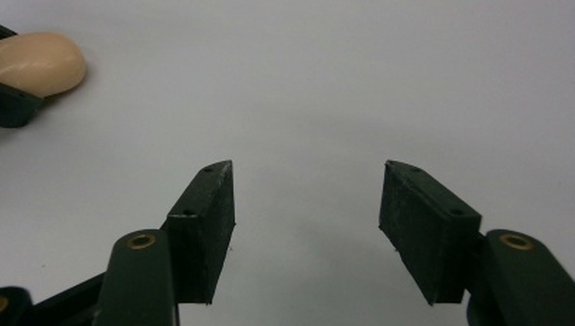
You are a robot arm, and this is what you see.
Q: How far does the camera sit from the spot at pixel (490, 252)?
A: About 6.4 centimetres from the camera.
Q: If I'm looking through this camera, how far away is the spot at pixel (103, 231)?
A: About 13.8 centimetres.
Q: Determine the distance from the spot at pixel (236, 228) to the spot at pixel (147, 177).
A: Roughly 5.6 centimetres in a straight line.
Q: How far are the spot at pixel (103, 231) and the spot at pixel (190, 140) from each other?
A: Roughly 6.1 centimetres.
Q: Depth reading at the spot at pixel (87, 205)?
A: 14.5 centimetres from the camera.
Q: I need the actual distance from the spot at pixel (490, 252) to the spot at pixel (503, 177), not the on-screen one.
A: Looks like 10.5 centimetres.
Q: What distance is the spot at pixel (236, 228) from the camera at?
A: It's roughly 13.7 centimetres from the lens.
Q: So how far away from us is the spot at pixel (147, 177) in this picture?
A: 15.4 centimetres.
